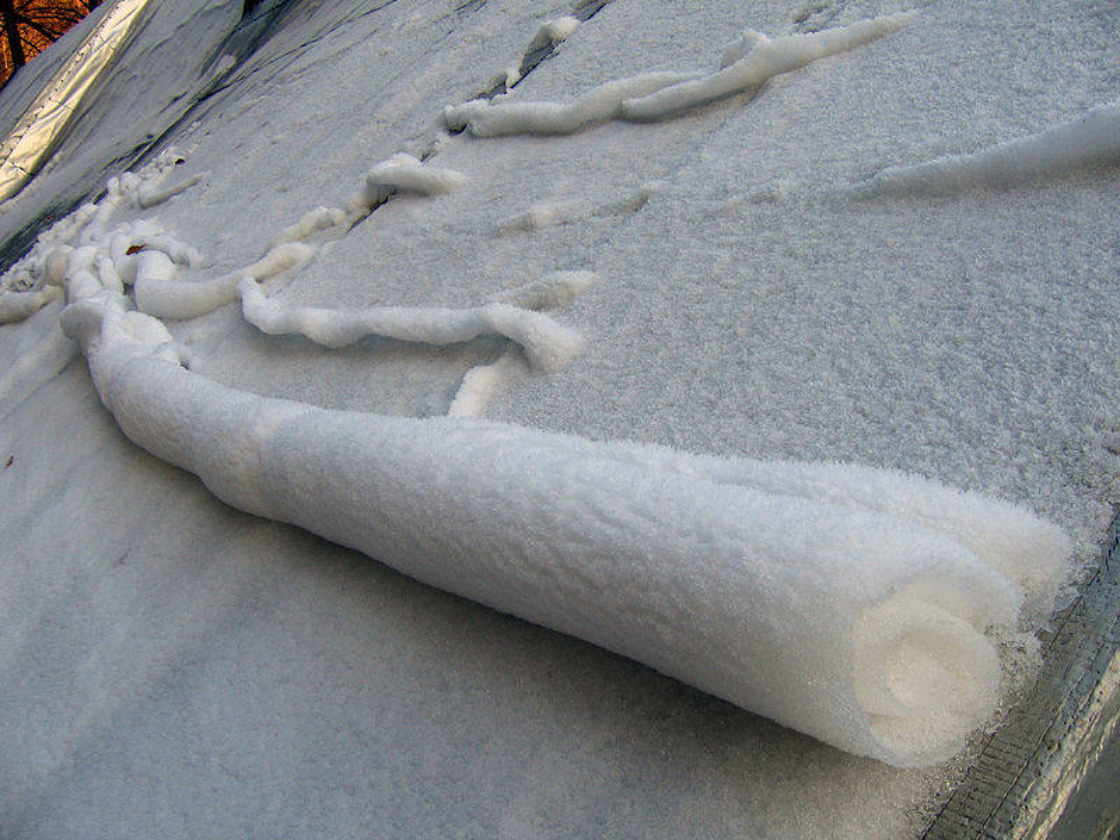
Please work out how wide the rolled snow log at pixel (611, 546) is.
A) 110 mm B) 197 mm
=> A
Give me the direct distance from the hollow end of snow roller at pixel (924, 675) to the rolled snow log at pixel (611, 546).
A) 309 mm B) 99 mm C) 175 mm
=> C
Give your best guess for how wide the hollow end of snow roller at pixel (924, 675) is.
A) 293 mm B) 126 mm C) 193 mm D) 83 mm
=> D
